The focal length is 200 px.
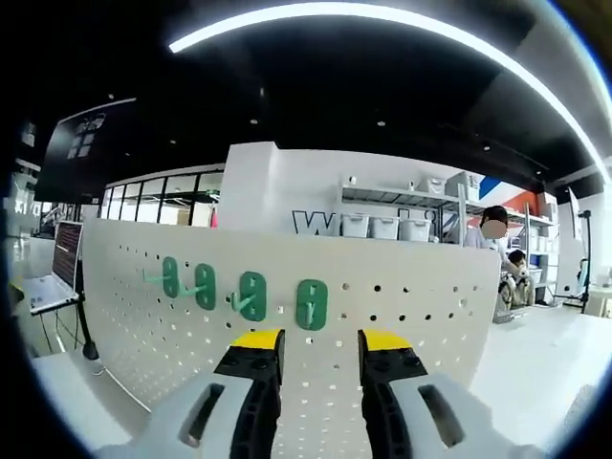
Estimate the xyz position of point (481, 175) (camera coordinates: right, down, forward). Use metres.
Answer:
(2.967, -1.075, 2.650)

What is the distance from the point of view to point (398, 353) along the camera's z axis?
7.3cm

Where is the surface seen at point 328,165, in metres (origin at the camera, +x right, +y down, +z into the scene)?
(0.161, -0.995, 2.805)

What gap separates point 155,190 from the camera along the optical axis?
143.74 inches

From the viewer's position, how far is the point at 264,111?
2243 mm

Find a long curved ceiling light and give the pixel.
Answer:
(383, 15)

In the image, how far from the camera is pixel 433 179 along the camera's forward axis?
2174 mm

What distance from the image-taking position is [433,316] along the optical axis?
0.148 m

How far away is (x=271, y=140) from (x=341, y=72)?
1.550 meters

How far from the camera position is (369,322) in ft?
0.503

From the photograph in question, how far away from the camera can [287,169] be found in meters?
2.860

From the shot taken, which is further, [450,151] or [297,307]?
[450,151]

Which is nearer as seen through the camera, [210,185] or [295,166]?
[295,166]

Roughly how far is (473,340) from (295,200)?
9.068 feet

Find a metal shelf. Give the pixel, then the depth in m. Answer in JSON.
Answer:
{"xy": [394, 197], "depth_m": 2.358}

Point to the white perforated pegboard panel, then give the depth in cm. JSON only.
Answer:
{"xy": [411, 316], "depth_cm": 15.0}

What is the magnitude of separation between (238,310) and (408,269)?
149 millimetres

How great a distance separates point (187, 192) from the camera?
11.561 ft

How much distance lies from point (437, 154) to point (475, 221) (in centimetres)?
119.9

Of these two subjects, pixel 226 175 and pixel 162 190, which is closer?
pixel 226 175
